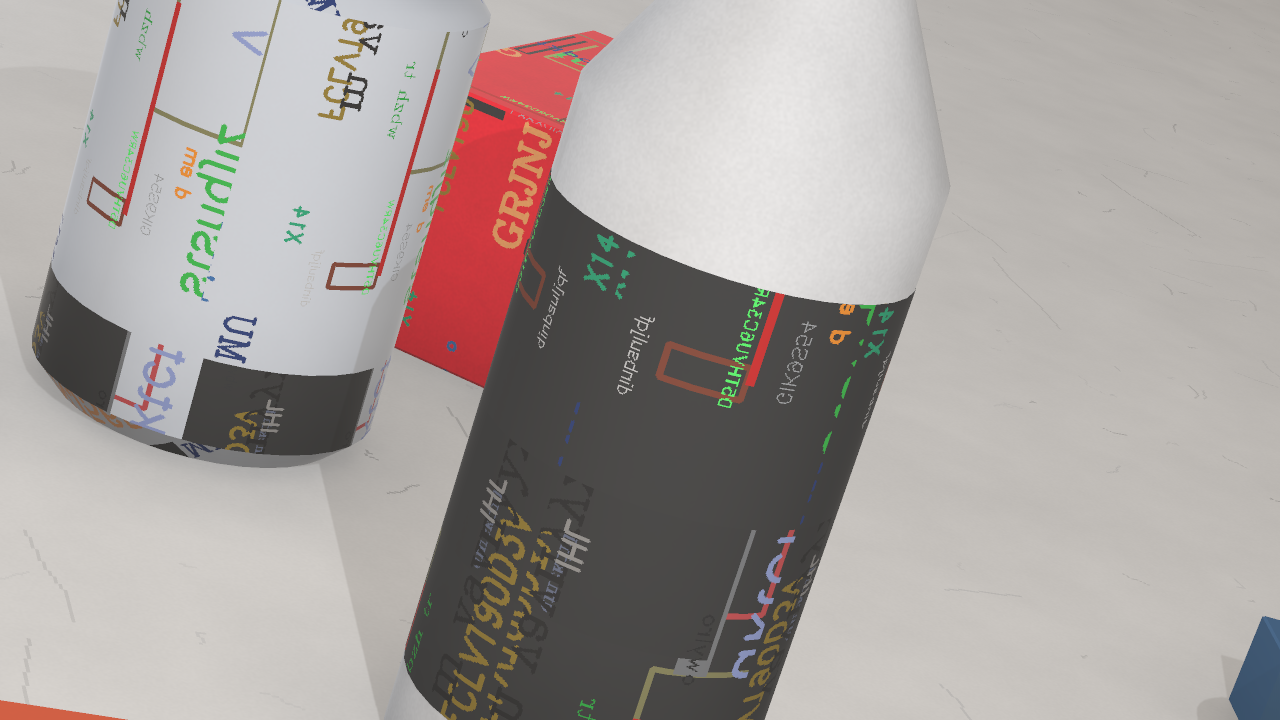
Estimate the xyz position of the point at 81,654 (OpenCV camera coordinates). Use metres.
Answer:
(-0.100, 0.053, 0.526)

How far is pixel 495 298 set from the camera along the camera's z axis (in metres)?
0.711

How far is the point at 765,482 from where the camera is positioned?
491 millimetres

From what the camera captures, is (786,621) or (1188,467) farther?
(1188,467)

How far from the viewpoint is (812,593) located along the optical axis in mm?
658

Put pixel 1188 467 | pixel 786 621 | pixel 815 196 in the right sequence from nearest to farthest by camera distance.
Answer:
pixel 815 196
pixel 786 621
pixel 1188 467

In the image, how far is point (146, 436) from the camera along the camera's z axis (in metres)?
0.620

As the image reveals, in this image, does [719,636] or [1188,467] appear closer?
[719,636]

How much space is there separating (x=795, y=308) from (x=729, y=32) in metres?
0.046

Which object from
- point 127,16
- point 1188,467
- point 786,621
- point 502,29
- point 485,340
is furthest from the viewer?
point 502,29

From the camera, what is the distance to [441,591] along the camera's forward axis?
0.515m

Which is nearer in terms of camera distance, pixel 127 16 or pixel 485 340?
pixel 127 16

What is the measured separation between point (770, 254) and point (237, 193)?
0.162 m

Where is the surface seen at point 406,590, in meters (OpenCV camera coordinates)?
(-0.047, 0.047, 0.594)

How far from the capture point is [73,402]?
629 millimetres

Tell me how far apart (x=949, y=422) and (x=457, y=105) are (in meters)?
0.232

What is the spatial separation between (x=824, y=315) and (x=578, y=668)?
74mm

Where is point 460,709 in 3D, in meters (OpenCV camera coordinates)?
(-0.031, 0.061, 0.509)

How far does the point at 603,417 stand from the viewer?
486 mm

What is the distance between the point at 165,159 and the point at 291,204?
0.090 ft

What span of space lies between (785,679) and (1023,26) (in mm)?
852

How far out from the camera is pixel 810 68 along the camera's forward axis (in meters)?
0.474

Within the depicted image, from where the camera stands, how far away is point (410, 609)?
58.6cm
